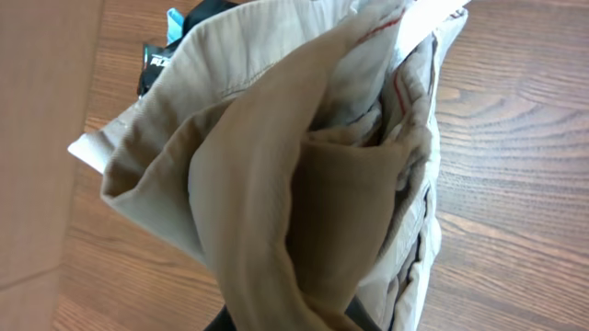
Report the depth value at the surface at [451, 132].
29.8 cm.
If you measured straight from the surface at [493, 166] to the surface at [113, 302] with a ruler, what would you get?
51.7 cm.
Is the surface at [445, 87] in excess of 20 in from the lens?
No.
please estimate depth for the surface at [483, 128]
29.0 cm.
